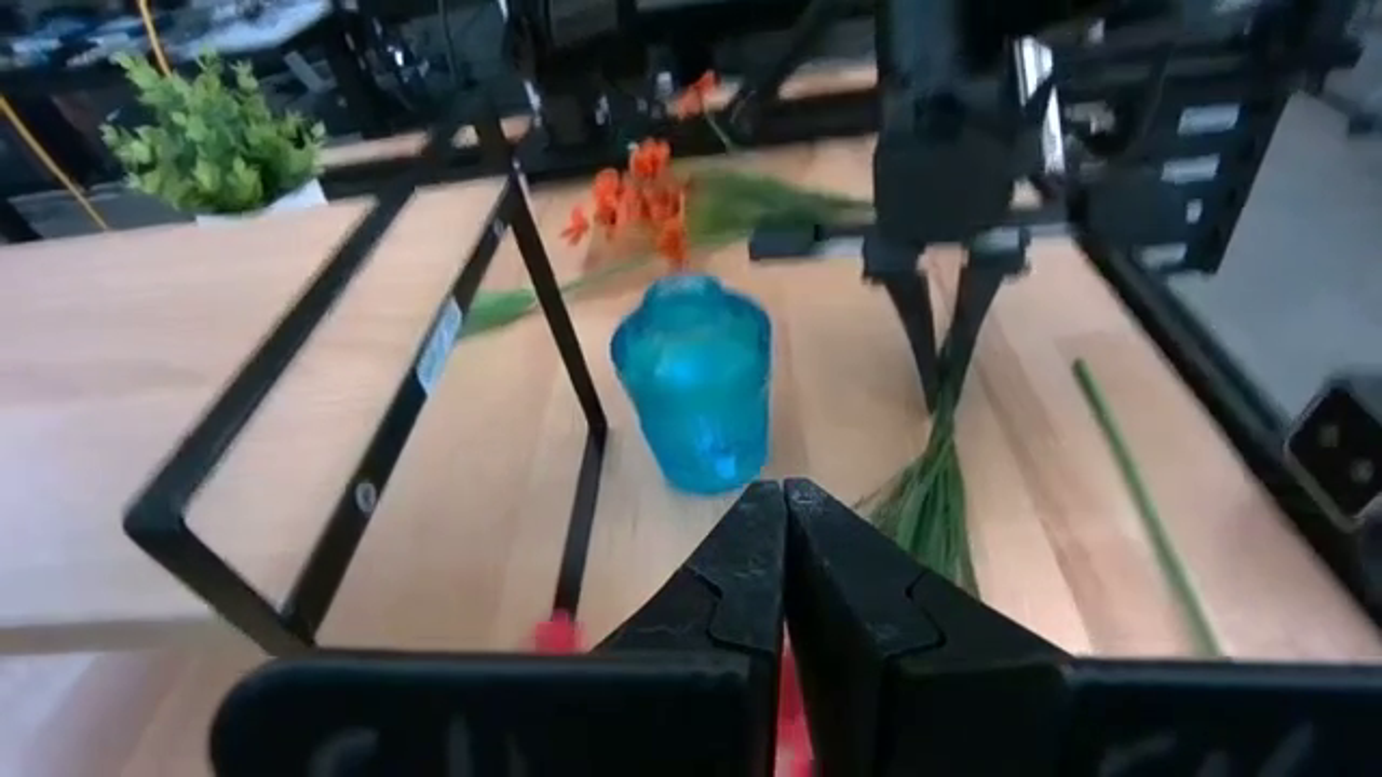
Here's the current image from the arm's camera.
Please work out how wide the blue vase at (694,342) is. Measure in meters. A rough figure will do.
About 0.06 m
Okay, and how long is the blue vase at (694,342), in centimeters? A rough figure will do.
About 10 cm
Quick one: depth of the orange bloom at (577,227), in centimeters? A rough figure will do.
About 52 cm
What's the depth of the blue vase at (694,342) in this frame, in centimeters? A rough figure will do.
About 29 cm
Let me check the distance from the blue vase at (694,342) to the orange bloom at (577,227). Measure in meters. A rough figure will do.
About 0.26 m
